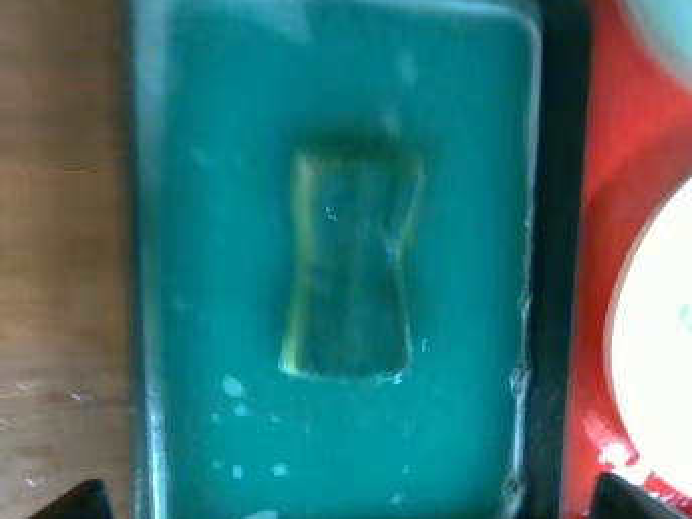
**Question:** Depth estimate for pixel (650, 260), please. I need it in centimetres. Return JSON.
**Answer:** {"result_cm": 32.9}

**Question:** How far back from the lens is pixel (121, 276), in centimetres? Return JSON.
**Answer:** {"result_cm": 28.0}

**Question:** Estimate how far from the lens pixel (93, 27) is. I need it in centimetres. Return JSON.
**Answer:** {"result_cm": 27.0}

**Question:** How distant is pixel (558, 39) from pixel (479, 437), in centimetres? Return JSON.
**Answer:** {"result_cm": 18.8}

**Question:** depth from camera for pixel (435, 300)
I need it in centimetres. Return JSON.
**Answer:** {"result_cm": 30.4}

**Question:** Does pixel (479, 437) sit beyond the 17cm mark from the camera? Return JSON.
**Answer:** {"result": true}

